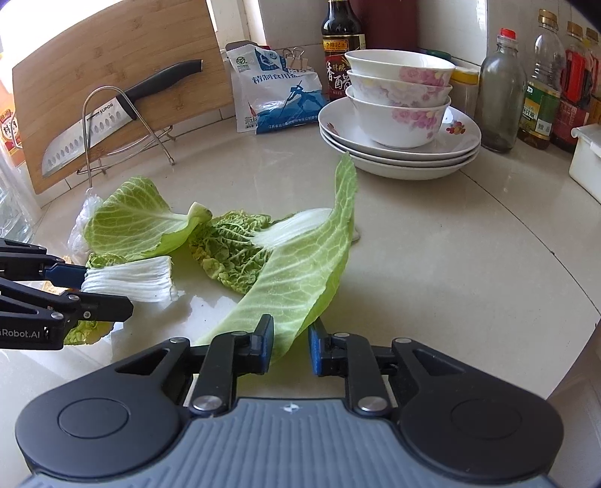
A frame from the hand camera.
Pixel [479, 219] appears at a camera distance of 8 inches.
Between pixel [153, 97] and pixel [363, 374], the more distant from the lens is pixel [153, 97].
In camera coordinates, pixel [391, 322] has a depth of 7 inches.
